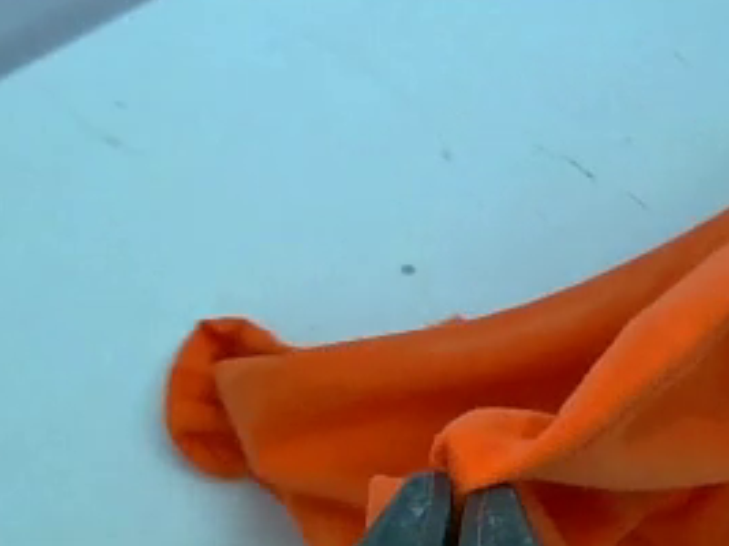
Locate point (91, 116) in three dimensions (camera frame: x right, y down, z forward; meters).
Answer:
(-0.134, -0.077, 0.566)

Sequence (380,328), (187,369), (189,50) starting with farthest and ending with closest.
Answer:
1. (189,50)
2. (380,328)
3. (187,369)

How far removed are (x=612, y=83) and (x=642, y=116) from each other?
0.027 m

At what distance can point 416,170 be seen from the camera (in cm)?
55.3

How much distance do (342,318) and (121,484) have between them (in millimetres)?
123

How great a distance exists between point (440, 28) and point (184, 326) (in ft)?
0.755

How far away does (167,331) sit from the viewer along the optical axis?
49.7 centimetres

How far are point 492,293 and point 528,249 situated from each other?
3.2cm

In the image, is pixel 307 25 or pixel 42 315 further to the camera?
pixel 307 25

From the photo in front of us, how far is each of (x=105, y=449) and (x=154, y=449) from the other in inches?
0.79

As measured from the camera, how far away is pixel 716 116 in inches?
22.89

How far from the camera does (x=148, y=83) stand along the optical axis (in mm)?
580

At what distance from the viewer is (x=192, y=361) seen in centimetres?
46.8

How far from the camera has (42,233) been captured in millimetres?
525

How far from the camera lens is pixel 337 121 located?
1.869ft

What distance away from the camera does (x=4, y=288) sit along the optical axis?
50.9 centimetres

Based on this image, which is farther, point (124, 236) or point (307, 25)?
point (307, 25)

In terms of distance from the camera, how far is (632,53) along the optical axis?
60.5 cm

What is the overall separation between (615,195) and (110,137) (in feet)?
0.835

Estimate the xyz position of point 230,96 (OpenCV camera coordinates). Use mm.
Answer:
(-67, -89, 577)

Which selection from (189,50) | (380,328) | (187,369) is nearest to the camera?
(187,369)

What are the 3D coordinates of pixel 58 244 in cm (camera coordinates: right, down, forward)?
(-14.0, -1.2, 52.3)
